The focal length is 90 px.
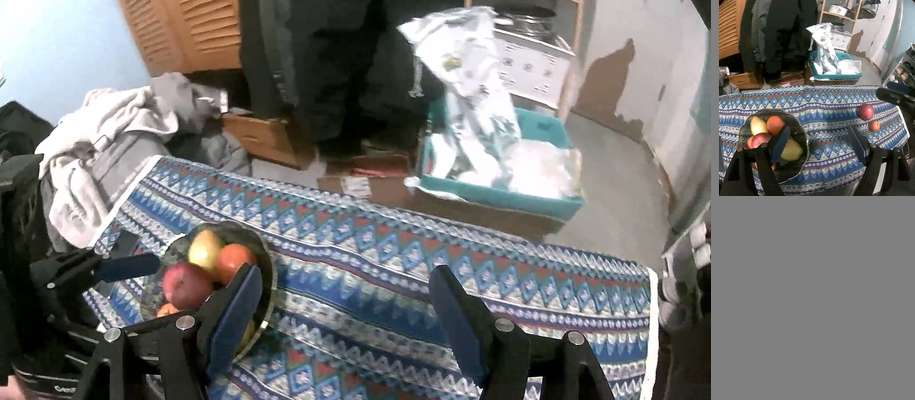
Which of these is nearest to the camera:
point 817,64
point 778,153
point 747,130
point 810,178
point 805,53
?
point 778,153

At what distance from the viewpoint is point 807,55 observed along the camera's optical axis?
559 mm

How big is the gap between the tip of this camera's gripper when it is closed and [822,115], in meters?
0.199

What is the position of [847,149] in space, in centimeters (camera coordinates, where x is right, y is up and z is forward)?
(10.9, -18.4, 27.9)

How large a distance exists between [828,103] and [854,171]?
28.6cm

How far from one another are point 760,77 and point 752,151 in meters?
0.835

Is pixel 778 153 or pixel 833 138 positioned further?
pixel 833 138

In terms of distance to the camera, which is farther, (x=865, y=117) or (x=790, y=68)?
(x=790, y=68)

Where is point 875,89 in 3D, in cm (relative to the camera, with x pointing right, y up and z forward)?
(35.8, 5.9, 48.7)

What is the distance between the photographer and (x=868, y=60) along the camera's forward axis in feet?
5.335

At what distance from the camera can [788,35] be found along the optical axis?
1.333 feet

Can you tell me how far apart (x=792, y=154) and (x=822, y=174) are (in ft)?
0.367

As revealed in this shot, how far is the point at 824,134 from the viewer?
28.8 centimetres

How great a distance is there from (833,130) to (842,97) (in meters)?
0.162

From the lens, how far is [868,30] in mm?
1168

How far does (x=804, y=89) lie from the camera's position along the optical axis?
1.251ft

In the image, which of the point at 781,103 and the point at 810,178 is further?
the point at 781,103

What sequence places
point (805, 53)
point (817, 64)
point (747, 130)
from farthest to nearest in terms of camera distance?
point (817, 64)
point (805, 53)
point (747, 130)

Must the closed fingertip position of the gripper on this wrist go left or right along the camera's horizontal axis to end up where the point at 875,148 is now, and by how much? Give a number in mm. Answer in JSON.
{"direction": "right", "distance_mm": 53}

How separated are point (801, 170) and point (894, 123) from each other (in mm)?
539

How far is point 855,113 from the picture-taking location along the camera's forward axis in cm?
38.4

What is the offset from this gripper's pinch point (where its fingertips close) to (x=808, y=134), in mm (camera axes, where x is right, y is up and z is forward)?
(-30, -76, 151)

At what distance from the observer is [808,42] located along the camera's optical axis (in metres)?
0.479

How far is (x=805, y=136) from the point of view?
0.245 meters

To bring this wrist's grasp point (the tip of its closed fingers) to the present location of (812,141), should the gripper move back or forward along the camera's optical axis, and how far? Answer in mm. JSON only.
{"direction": "forward", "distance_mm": 137}

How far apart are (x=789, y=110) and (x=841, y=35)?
675mm

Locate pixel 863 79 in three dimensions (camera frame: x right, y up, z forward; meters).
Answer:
(0.665, 0.265, 1.183)
